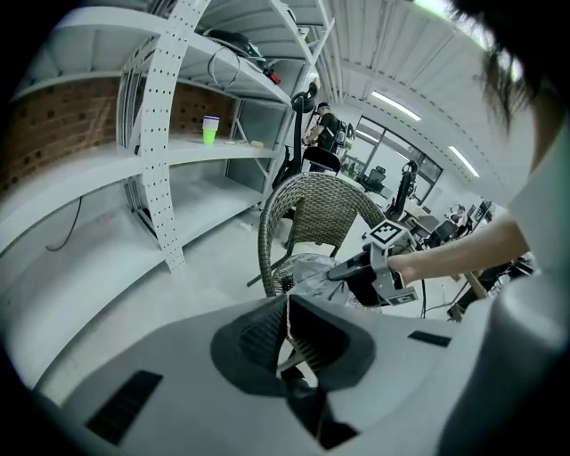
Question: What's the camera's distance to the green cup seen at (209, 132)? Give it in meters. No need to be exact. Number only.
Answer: 0.51

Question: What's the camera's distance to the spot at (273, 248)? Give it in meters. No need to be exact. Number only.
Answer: 1.06

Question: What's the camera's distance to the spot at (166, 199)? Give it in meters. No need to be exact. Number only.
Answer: 0.42

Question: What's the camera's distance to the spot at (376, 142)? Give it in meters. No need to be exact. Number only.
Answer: 3.49

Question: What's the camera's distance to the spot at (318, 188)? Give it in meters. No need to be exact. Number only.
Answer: 0.44

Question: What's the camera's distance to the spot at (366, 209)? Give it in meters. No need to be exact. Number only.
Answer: 0.49

